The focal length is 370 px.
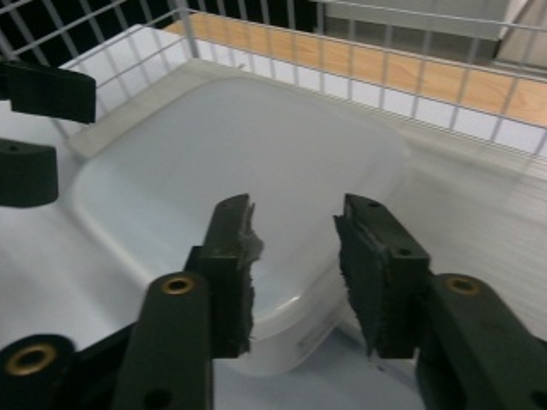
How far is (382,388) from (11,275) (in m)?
0.231

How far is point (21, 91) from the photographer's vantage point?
17.7 centimetres

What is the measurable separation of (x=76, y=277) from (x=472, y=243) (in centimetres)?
22.8

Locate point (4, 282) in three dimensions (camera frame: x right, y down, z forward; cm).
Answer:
(-17.2, 5.0, 23.2)

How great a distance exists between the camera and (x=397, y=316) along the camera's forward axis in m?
0.069

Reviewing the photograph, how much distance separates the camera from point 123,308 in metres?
0.209

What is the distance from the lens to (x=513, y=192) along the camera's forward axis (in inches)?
8.18

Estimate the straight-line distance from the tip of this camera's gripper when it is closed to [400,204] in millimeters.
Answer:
119

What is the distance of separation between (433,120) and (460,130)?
0.021m

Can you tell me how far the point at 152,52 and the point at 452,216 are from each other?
360mm

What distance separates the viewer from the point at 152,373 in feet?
0.159

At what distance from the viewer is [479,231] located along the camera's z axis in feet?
0.637

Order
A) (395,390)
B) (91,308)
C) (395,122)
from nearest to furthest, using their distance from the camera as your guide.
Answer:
(395,390)
(91,308)
(395,122)

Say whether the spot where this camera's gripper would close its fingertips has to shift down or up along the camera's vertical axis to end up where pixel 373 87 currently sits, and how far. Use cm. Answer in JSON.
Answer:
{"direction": "up", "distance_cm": 10.6}

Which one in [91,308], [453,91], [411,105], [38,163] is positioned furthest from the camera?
[453,91]

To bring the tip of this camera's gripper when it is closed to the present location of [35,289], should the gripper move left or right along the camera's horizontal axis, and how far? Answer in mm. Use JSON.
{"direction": "left", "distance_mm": 154}

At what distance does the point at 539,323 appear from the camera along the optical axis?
16.1 cm

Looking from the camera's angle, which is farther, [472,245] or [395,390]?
[472,245]

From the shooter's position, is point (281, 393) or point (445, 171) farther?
point (445, 171)

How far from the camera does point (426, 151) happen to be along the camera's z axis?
0.238 m

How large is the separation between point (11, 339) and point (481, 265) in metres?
0.254

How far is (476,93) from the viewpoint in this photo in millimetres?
330

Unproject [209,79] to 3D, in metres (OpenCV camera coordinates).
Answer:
(-0.058, -0.114, 0.337)

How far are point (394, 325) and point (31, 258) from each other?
0.823 ft

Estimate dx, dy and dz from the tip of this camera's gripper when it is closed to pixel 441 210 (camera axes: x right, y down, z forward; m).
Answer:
(0.086, -0.003, 0.093)

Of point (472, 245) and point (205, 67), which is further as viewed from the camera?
point (205, 67)

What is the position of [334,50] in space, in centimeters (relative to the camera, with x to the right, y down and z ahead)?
(6.7, -17.2, 41.4)
